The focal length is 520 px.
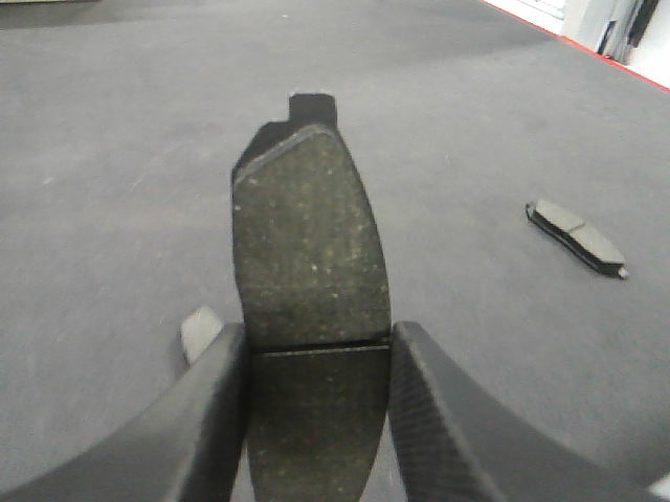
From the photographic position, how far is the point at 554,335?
0.422 metres

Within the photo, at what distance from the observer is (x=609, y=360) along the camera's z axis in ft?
1.337

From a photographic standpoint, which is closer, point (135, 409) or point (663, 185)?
point (135, 409)

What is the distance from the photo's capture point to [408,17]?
101.1 centimetres

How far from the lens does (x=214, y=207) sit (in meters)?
0.508

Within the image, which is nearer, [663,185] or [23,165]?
[23,165]

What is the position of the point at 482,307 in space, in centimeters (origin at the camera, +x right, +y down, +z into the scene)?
(13.4, 6.6, 43.7)

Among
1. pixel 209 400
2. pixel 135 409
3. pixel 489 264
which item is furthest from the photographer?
pixel 489 264

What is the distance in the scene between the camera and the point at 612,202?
574mm

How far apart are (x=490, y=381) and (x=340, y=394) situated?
29.9cm

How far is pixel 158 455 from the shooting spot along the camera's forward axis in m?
0.068

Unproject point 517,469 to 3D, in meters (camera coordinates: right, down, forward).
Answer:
(0.025, 0.030, 0.065)

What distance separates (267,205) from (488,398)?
0.056m

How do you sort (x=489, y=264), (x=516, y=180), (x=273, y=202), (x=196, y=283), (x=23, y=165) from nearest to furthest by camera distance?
(x=273, y=202)
(x=196, y=283)
(x=489, y=264)
(x=23, y=165)
(x=516, y=180)

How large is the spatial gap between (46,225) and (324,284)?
43.3cm

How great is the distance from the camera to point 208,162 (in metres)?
0.565

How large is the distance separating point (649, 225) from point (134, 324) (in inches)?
20.22

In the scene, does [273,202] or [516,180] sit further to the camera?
[516,180]

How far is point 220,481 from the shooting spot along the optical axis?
0.089 metres

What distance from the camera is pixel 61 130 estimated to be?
1.938 ft

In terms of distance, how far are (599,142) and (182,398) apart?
2.355 ft

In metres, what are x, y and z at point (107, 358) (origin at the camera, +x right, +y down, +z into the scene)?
(-0.152, 0.091, 0.370)
